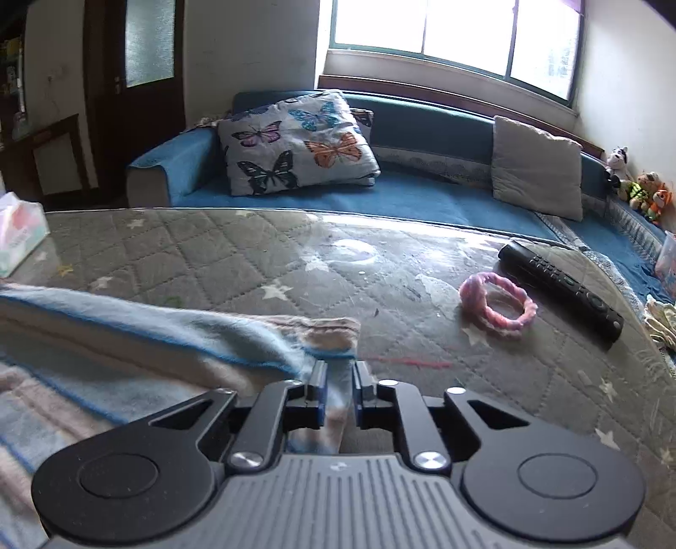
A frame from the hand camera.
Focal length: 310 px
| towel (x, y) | <126, 338> |
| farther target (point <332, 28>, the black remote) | point <332, 28> |
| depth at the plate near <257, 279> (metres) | No plate in view. |
